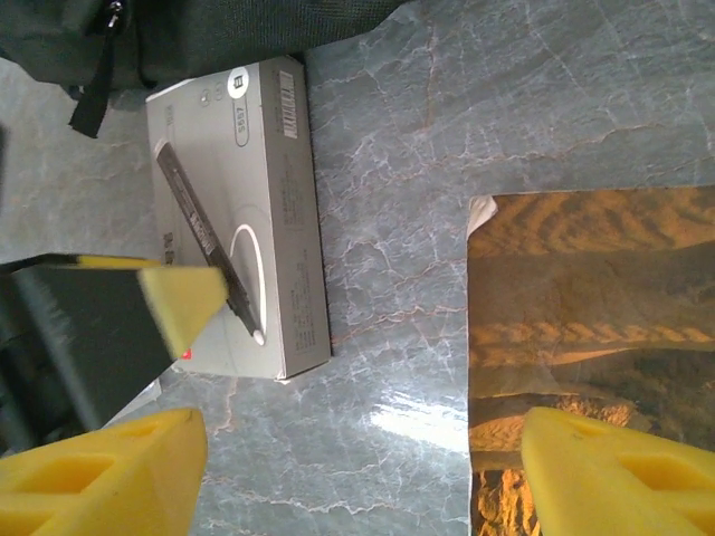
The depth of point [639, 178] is 0.141 m.
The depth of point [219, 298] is 0.185 m.
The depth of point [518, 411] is 0.140 m.
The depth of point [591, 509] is 0.067 m.
